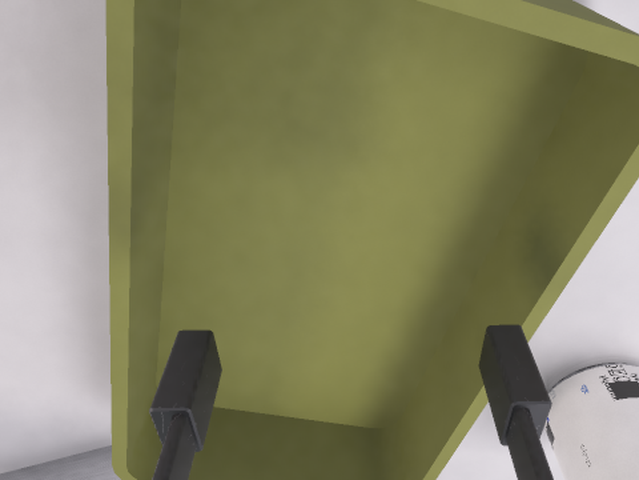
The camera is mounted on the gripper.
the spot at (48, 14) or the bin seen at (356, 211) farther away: the bin seen at (356, 211)
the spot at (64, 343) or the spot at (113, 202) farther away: the spot at (64, 343)
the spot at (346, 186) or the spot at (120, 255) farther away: the spot at (346, 186)
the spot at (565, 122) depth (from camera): 7.7 inches
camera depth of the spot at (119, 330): 8.0 inches
